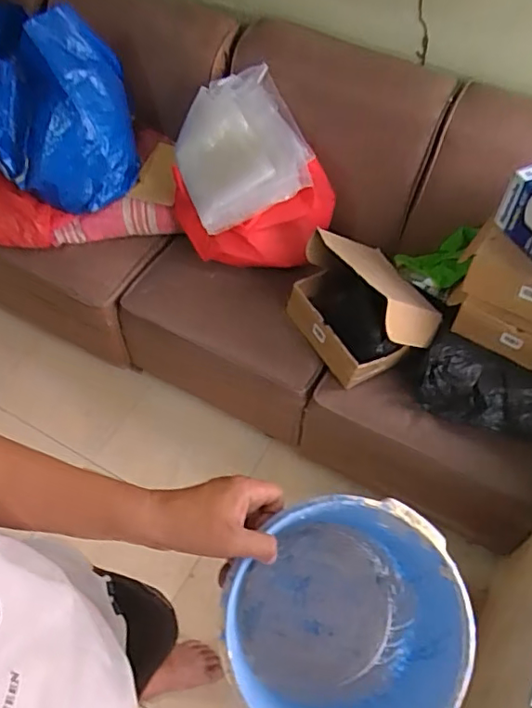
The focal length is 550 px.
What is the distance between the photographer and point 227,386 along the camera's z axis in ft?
4.87

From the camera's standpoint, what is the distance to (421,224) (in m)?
1.59

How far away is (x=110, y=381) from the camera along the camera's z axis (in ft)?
5.89

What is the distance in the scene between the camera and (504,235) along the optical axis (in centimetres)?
113.8

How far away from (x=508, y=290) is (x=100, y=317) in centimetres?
101.1

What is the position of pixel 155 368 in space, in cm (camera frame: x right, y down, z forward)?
(-33.2, 4.6, 165.1)

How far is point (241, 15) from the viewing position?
68.10 inches

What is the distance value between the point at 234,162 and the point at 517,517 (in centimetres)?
108.0

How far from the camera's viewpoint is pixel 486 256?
1.16 m

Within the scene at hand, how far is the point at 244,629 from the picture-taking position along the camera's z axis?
2.049 ft

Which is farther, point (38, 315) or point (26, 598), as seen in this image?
point (38, 315)

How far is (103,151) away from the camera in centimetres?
156.0

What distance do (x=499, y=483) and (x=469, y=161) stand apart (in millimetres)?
786

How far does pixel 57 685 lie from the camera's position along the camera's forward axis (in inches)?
12.72

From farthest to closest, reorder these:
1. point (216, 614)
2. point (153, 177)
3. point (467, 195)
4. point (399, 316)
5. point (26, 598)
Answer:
point (153, 177), point (467, 195), point (216, 614), point (399, 316), point (26, 598)

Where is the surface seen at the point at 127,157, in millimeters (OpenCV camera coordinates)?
(-393, -555, 1595)

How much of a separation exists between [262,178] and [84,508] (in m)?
1.06

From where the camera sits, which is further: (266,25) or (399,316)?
(266,25)

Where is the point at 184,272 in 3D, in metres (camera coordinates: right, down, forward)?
(-0.220, -0.217, 1.493)

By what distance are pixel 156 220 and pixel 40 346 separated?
65.1 centimetres

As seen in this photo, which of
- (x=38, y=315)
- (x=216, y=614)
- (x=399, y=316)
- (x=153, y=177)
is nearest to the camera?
(x=399, y=316)

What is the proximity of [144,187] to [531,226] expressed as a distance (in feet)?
3.42

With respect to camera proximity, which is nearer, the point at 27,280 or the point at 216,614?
the point at 216,614
